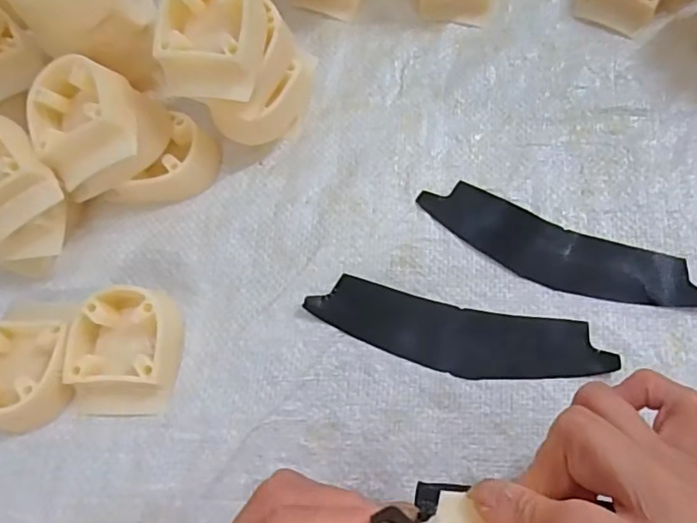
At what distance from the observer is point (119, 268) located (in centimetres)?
32.5

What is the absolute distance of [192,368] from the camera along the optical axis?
0.30m

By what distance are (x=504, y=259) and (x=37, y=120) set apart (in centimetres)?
24.9

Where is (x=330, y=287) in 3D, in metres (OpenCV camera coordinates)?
(-0.008, 0.013, 0.299)

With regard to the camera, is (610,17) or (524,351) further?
(610,17)

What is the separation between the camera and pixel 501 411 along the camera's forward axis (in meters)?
0.27

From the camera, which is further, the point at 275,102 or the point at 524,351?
the point at 275,102

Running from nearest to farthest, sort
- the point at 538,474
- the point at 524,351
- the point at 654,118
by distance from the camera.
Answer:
the point at 538,474, the point at 524,351, the point at 654,118

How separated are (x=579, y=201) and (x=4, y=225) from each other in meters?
0.29

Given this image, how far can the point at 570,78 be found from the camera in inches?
12.71

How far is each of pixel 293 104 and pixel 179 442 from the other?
18.5 cm

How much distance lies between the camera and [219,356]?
0.30m

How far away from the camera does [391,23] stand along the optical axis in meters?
0.36

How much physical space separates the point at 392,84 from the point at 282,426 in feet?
0.66

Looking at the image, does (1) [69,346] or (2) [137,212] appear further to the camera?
(2) [137,212]

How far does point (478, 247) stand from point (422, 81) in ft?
0.36

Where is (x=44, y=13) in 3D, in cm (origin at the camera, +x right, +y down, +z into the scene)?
(-15.1, -12.5, 30.2)

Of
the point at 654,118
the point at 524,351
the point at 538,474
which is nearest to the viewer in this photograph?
the point at 538,474

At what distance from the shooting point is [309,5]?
0.37m

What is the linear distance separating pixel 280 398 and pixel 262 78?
161 millimetres

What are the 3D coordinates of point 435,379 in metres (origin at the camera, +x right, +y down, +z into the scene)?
(0.044, 0.059, 0.280)

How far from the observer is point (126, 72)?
33.5 cm

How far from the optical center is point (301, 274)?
0.996ft
